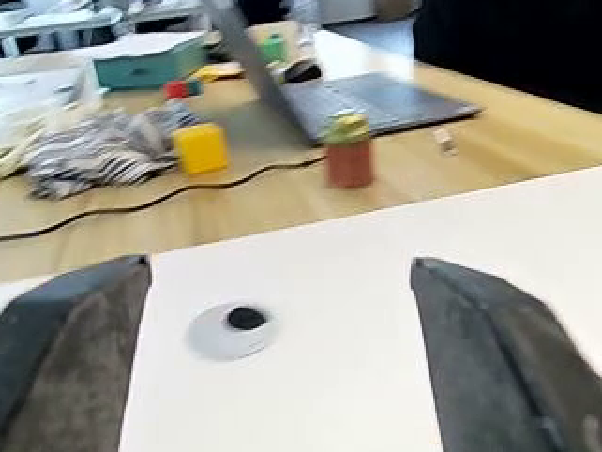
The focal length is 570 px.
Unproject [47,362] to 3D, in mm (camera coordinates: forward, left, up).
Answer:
(61, 28, -15)

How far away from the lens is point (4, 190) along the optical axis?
66.3cm

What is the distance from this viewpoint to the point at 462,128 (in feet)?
2.344

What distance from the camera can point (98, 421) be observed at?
74 mm

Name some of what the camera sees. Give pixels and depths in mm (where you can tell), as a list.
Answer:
- open laptop (372, 107)
- long wooden desk (210, 203): 580 mm

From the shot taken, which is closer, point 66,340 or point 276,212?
point 66,340

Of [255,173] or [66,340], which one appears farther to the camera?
[255,173]

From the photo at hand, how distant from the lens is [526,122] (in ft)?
2.324

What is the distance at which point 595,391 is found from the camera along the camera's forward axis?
0.208 ft

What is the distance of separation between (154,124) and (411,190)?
36.1 cm

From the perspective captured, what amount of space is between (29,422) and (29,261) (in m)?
0.491

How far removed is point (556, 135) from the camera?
65.2 centimetres

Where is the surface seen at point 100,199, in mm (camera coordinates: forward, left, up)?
(611, 221, 29)

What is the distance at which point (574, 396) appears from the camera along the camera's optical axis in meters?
0.062

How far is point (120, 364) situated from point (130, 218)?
0.504 meters

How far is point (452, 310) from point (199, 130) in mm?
607

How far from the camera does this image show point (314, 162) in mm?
656

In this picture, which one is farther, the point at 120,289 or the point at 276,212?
the point at 276,212
